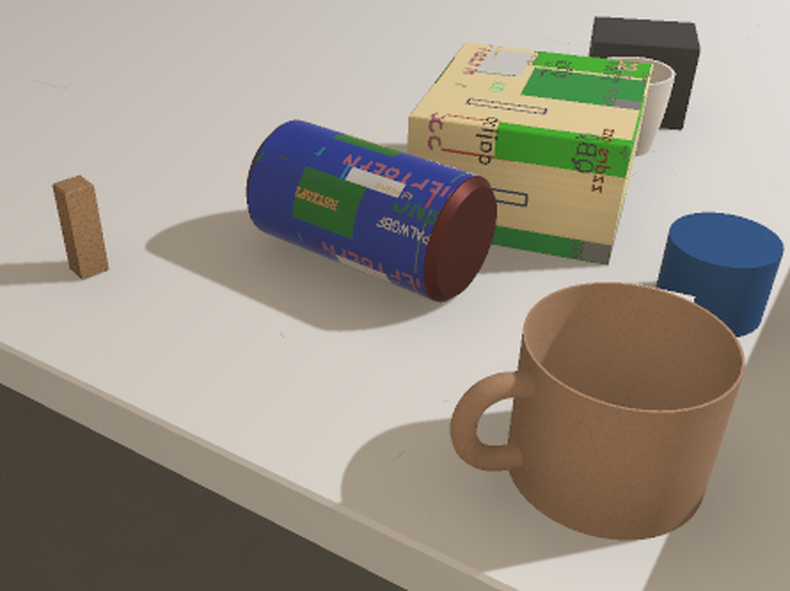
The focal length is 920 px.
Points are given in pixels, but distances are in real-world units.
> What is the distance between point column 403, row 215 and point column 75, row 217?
16.9 cm
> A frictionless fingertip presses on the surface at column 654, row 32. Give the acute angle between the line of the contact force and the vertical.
0°
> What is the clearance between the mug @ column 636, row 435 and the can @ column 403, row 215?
7.7 cm
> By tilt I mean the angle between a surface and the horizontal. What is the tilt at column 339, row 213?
70°
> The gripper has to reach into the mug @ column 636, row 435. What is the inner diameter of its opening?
7.7 cm
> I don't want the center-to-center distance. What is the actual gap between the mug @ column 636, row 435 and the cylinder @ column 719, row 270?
7.1 cm
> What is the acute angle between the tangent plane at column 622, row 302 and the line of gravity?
0°
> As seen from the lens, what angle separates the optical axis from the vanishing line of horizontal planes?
34°
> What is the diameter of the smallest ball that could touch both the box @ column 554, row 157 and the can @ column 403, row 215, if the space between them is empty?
0.7 cm
